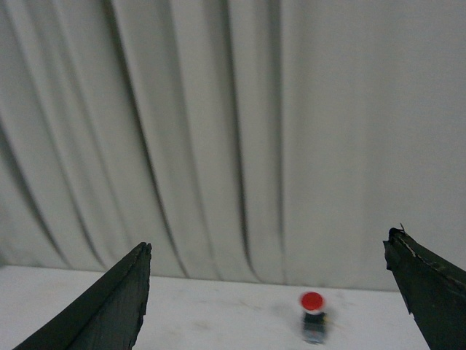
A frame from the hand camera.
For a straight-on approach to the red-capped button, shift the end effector twelve centimetres right and thirty-three centimetres down.
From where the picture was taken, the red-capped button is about forty-five centimetres away.
